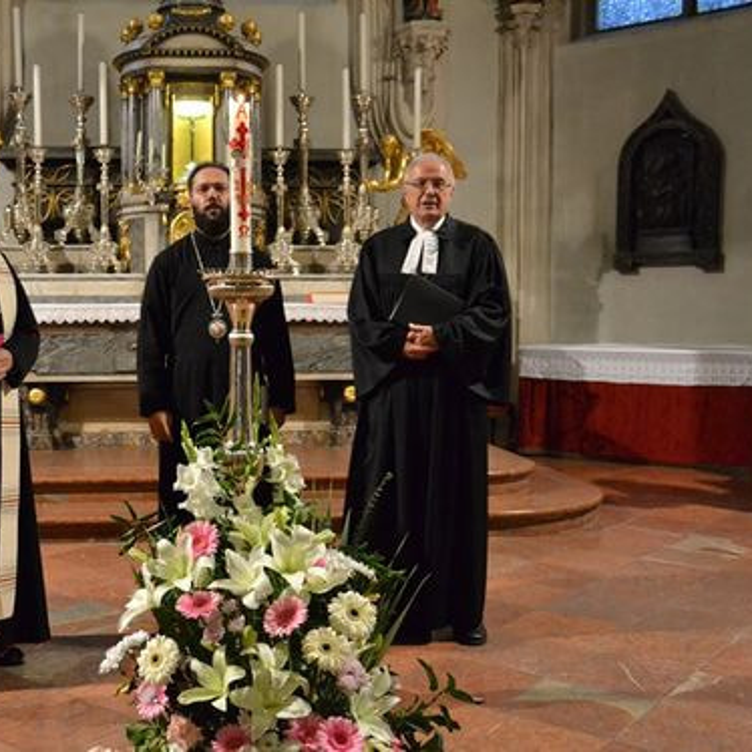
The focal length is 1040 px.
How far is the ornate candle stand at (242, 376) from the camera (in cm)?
197.3
